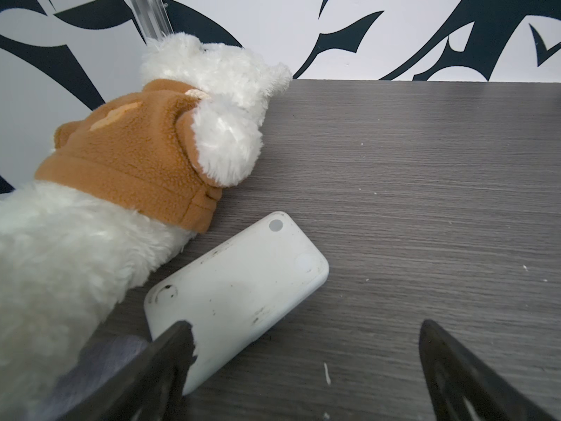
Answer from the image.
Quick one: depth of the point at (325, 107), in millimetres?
~336 mm.
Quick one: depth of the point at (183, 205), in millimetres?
~152 mm.
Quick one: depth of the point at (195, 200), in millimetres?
~157 mm.
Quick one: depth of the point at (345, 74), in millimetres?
~384 mm.
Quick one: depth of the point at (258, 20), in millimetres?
~361 mm.
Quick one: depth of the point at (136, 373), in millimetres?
~73 mm.
